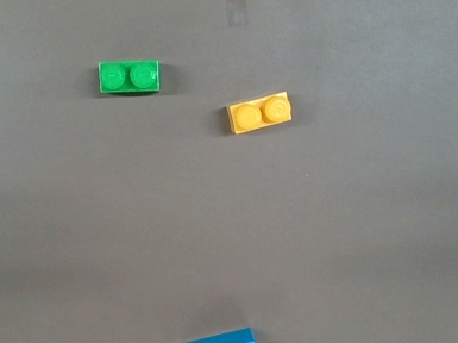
If the image is cropped to the columns between its right edge and the yellow block @ x=253, y=114's center, is the green brick @ x=121, y=76's center inside the crop?
No
To make the green brick @ x=121, y=76 bump the yellow block @ x=253, y=114 by a sideways shove, should the shove go leftward or rightward, as the camera sees it?
Rightward
